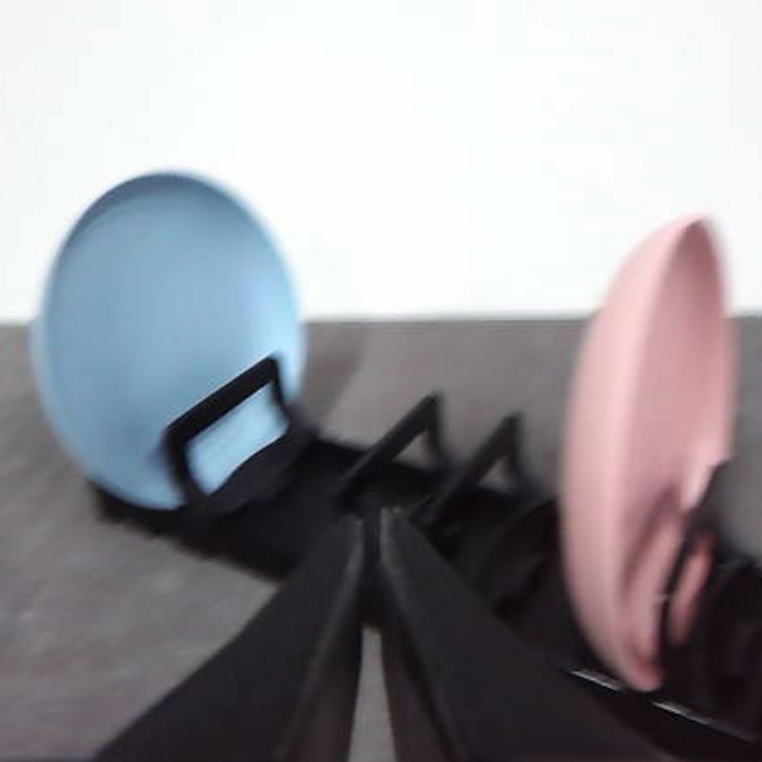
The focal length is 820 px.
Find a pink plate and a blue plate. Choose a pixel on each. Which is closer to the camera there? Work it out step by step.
Pink plate: pixel (652, 391), depth ~ 39.3 cm
Blue plate: pixel (169, 297), depth ~ 51.3 cm
Depths: 39.3 < 51.3
Answer: pink plate
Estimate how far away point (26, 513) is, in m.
0.531
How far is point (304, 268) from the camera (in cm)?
74.9
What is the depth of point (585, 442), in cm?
28.9
